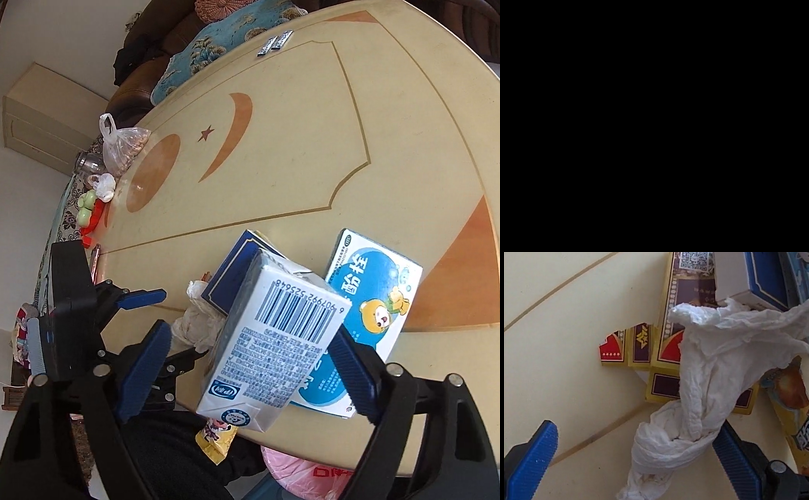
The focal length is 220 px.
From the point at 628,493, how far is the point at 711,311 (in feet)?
0.347

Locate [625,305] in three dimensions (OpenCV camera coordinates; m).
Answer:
(-0.020, -0.046, 0.139)

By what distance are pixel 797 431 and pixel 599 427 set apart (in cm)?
12.0

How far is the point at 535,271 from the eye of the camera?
0.140m

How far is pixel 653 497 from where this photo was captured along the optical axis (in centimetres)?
11.9

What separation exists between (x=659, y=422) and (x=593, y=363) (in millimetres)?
58

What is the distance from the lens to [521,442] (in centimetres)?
13.0

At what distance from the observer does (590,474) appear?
0.425ft

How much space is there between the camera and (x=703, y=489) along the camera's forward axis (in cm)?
13.1

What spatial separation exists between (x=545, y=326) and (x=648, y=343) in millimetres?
76

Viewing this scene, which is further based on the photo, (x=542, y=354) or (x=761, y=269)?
(x=542, y=354)

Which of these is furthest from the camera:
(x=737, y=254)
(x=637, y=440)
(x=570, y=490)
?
(x=570, y=490)

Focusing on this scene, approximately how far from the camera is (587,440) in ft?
0.431

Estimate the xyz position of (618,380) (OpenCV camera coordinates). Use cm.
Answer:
(-2.3, 0.3, 13.5)

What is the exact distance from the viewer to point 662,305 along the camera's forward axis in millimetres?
117

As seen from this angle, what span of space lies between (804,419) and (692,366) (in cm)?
7.5

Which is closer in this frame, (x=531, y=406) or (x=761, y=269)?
(x=761, y=269)

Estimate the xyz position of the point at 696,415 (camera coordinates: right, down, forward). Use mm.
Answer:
(17, 17, 95)

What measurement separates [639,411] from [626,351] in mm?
37

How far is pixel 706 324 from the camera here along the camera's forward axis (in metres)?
0.083

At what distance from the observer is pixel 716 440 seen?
0.110 m

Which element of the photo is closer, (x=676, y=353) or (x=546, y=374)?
(x=676, y=353)

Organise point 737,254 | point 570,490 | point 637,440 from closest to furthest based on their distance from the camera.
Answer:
point 737,254 < point 637,440 < point 570,490
